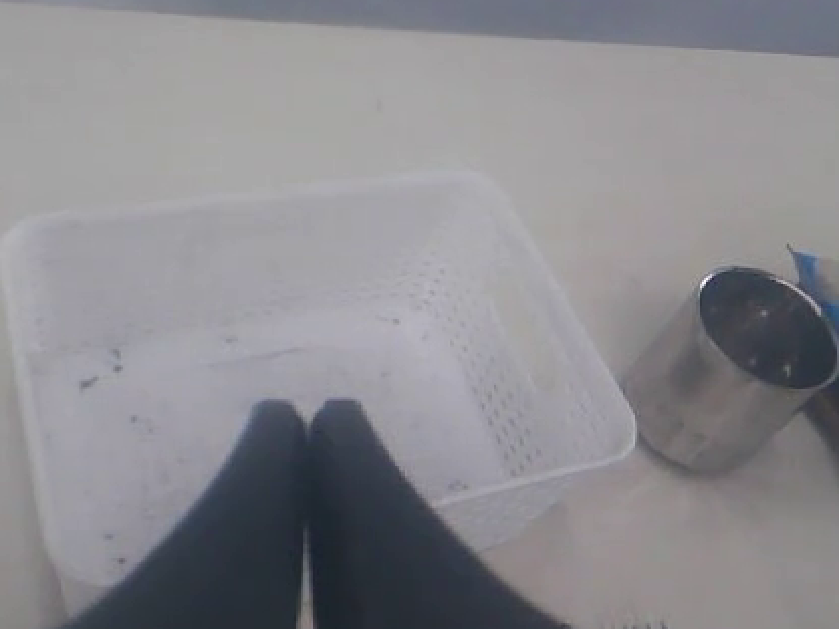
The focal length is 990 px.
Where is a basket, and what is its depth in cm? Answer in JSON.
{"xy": [561, 394], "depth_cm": 42.4}
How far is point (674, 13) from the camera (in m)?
1.058
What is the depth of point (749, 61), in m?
0.761
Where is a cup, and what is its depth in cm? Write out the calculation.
Location: (731, 365)
Edges: (646, 445), (804, 295)
Size in pixels = √((804 − 646)² + (445 − 295)²) = 218 px
Actual size ≈ 10.1 cm
Distance from the camera = focal length × actual size / size in pixels = 990 × 10.1 / 218 = 45.9 cm
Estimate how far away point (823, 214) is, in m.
0.649
